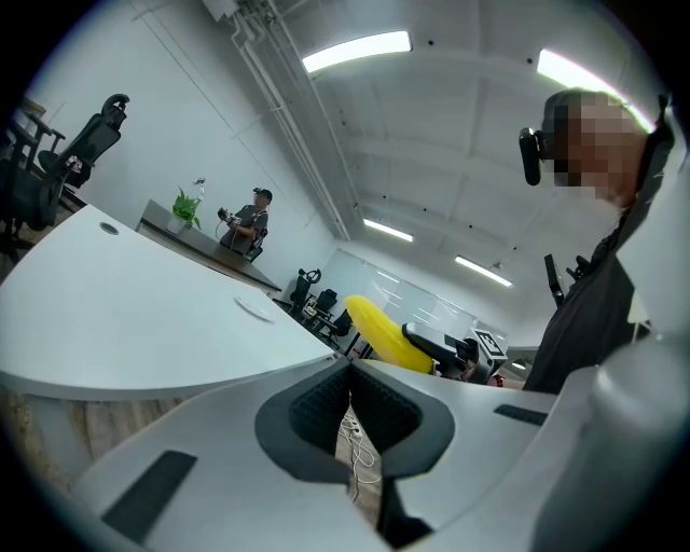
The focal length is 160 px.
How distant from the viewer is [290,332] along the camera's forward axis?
0.639m

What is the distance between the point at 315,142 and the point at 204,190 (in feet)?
7.729

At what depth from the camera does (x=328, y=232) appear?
15.583ft

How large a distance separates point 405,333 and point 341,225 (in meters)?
4.381

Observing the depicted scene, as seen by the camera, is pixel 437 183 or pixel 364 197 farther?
pixel 364 197

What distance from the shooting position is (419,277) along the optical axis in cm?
403.1

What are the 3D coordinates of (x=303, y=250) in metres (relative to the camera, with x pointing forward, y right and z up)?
(4.227, -1.165, 0.705)

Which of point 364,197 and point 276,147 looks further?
point 364,197

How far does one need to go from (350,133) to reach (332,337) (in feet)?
15.453

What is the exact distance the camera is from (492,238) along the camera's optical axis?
2836 mm

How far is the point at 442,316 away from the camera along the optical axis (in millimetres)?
3570

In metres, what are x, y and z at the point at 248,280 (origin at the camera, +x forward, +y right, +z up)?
(1.172, -0.777, -0.029)

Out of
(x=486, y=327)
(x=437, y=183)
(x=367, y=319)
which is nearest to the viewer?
(x=367, y=319)

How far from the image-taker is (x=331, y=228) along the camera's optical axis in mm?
4808

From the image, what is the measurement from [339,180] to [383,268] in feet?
8.412

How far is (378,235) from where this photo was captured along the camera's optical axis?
474.7cm

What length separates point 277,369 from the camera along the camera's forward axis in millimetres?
351

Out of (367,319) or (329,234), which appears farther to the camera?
(329,234)

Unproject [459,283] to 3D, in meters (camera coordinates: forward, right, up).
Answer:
(3.709, 2.881, -0.151)

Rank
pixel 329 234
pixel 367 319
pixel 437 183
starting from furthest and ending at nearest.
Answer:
pixel 329 234 → pixel 437 183 → pixel 367 319

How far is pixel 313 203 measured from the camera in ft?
12.669

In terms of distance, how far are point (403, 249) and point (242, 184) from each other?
4.080 meters

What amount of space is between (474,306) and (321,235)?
14.777ft
